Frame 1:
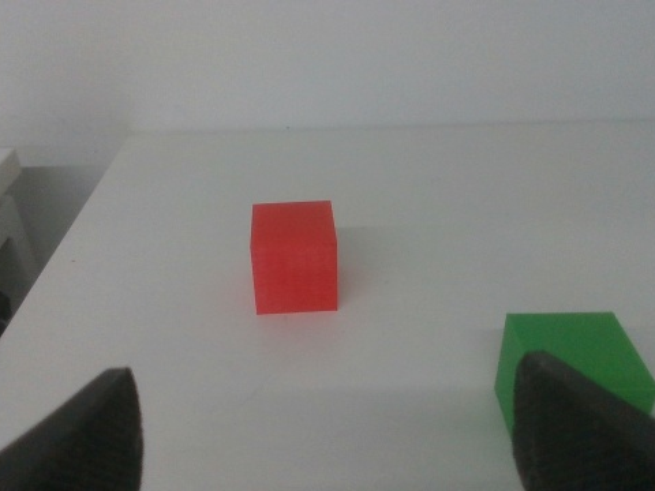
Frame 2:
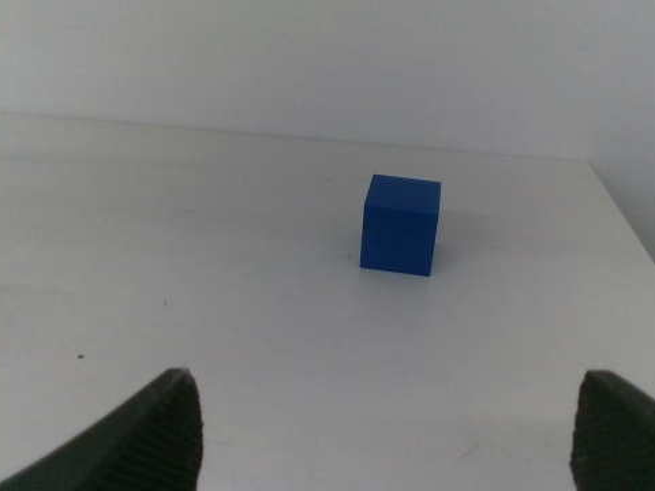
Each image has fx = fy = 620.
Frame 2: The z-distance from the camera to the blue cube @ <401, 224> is 42 cm.
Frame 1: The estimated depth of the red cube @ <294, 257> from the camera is 36 cm.
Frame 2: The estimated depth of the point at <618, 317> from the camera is 40 cm.
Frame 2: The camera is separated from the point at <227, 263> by 44 cm.
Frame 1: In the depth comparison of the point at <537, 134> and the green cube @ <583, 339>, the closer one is the green cube @ <583, 339>.
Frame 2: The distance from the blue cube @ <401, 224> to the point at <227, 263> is 13 cm.
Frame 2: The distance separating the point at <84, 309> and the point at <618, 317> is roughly 34 cm.
